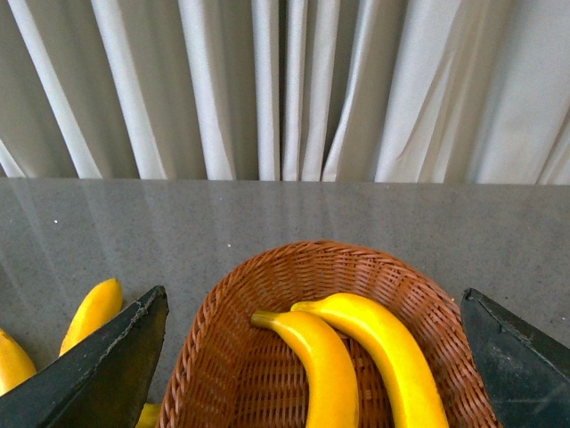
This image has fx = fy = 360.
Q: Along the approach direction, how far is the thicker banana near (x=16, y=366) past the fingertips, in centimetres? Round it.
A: approx. 12 centimetres
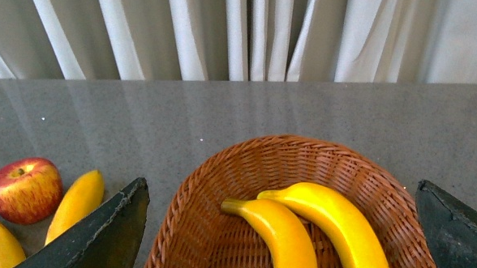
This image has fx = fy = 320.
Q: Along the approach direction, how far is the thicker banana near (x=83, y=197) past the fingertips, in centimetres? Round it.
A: approx. 19 centimetres
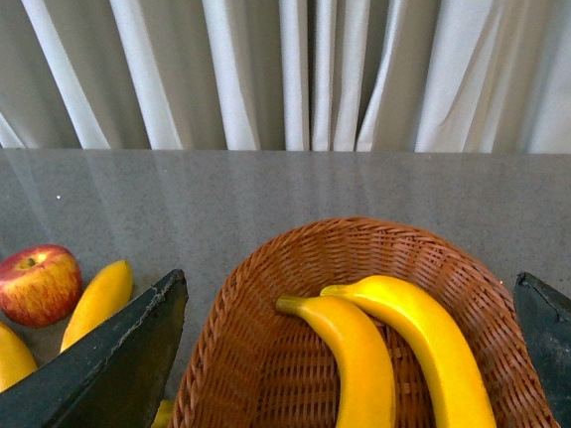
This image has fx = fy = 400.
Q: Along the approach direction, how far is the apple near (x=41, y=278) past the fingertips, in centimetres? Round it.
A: approx. 19 centimetres
